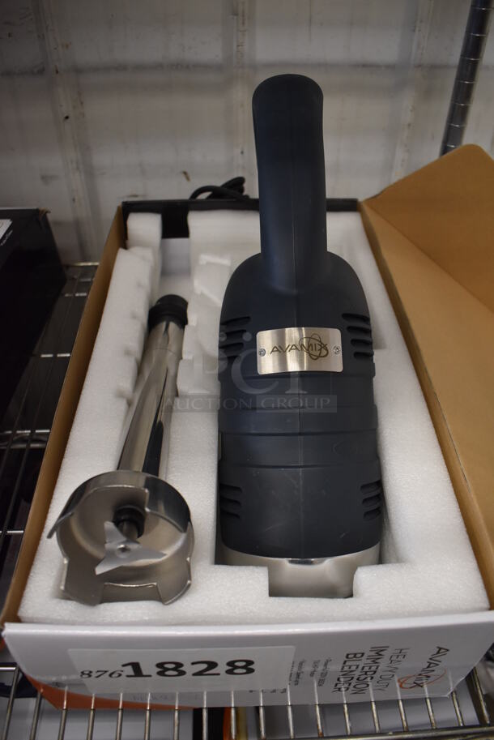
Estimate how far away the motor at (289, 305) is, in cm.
42.4
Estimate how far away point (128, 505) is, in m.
0.423
